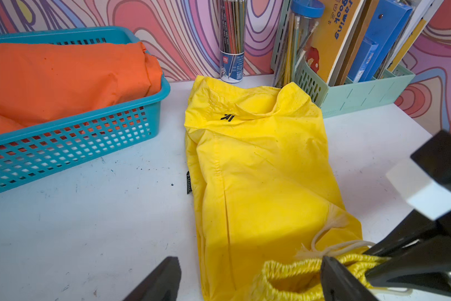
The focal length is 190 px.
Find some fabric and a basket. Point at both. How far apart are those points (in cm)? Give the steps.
Fabric: pixel (267, 197), depth ≈ 30.0 cm
Basket: pixel (61, 140), depth ≈ 26.5 cm
Offset in the image plane ≈ 31.0 cm
Depth offset = 30.0 - 26.5 = 3.5 cm
Straight-line distance = sqrt(offset in the image plane^2 + depth offset^2) = sqrt(31.0^2 + 3.5^2) = 31.2 cm
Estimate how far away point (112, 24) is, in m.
0.39
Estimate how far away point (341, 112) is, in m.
0.51
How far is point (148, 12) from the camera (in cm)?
40.0
